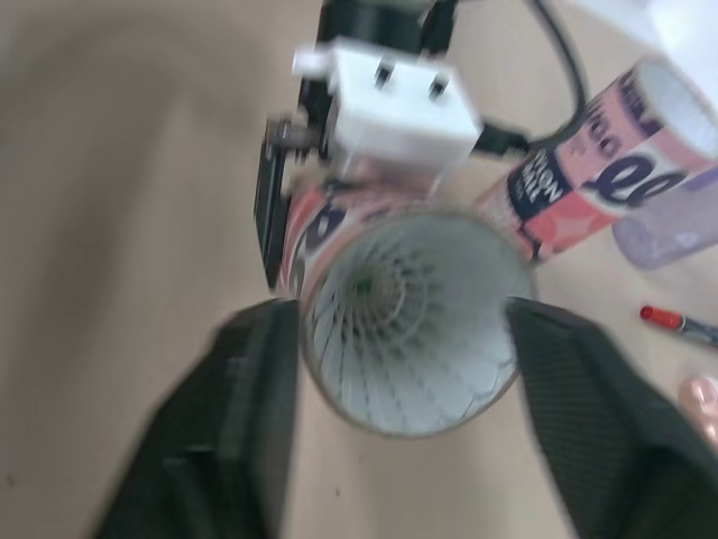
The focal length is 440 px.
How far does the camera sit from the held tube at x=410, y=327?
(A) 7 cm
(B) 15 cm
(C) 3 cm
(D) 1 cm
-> (B)
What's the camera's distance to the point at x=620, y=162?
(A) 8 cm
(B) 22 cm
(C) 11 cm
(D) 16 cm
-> (B)
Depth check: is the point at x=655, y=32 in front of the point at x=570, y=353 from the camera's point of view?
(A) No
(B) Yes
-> (A)
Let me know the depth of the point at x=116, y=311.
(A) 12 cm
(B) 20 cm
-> (B)
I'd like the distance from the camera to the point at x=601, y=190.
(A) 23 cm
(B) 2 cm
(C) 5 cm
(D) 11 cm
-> (A)
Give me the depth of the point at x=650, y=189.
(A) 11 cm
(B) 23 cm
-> (B)
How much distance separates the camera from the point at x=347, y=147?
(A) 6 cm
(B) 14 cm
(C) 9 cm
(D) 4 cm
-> (B)
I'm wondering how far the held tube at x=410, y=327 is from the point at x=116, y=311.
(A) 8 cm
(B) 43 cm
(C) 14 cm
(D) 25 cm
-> (C)
